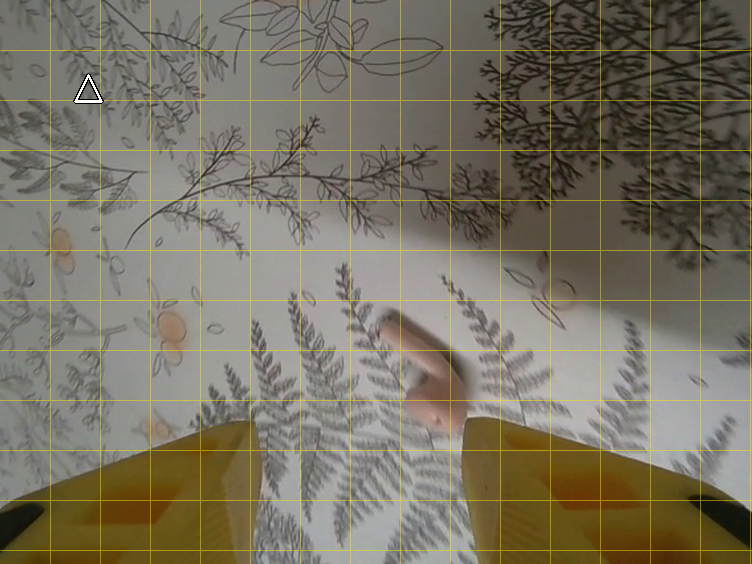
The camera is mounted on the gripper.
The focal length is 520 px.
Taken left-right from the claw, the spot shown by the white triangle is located 9.0 cm to the left.
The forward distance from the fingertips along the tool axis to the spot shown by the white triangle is 10.9 cm.
